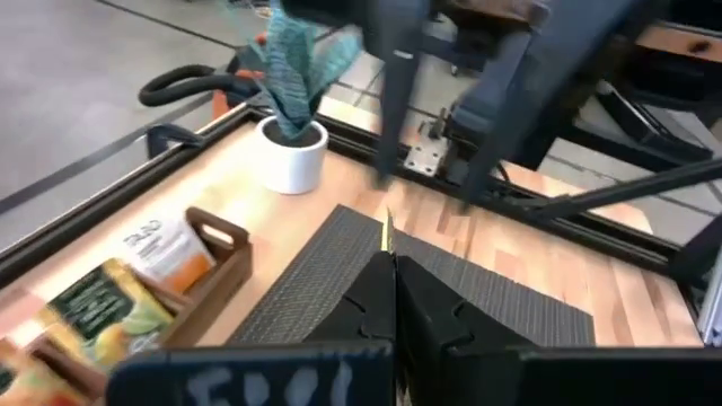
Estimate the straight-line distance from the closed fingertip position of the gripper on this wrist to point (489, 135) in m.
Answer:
0.05

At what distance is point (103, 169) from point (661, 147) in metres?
2.10

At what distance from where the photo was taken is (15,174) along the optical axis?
158.8 cm

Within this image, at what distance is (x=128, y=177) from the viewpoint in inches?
17.98

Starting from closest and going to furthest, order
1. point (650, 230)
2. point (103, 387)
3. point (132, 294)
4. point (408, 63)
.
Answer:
point (408, 63), point (103, 387), point (132, 294), point (650, 230)

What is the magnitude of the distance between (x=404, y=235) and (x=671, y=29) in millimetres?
392

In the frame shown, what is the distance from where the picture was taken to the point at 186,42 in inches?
115.71

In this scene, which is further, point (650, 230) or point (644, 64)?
point (650, 230)

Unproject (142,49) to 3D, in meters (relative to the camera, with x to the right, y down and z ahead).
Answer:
(-1.655, -1.178, 2.701)

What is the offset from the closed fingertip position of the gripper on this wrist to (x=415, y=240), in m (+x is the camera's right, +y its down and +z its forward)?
(0.059, 0.027, 0.379)

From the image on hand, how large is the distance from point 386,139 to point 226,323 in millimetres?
306

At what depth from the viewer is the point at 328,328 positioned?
6.3 cm

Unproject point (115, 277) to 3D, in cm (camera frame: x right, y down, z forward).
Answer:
(-20.7, 5.9, 30.1)

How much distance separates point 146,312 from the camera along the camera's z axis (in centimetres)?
30.6

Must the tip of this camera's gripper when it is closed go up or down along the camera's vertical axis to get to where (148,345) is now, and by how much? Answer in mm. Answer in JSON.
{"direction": "down", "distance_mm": 95}

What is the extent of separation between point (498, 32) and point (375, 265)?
0.12 meters

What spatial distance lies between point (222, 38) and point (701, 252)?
3.37 meters

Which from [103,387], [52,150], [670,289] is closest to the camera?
[103,387]

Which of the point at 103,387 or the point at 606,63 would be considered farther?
the point at 103,387

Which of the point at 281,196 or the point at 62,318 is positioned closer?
the point at 62,318

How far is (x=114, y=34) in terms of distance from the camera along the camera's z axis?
276.4 centimetres

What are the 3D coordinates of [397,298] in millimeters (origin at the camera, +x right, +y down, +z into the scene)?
(8, 21, 84)

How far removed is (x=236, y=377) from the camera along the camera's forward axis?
0.04m

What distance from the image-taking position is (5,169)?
62.88 inches

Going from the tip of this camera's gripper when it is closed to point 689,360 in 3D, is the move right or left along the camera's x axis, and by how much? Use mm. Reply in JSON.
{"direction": "right", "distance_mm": 22}

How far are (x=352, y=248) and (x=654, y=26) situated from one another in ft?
1.23

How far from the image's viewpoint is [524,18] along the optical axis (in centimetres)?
13.4
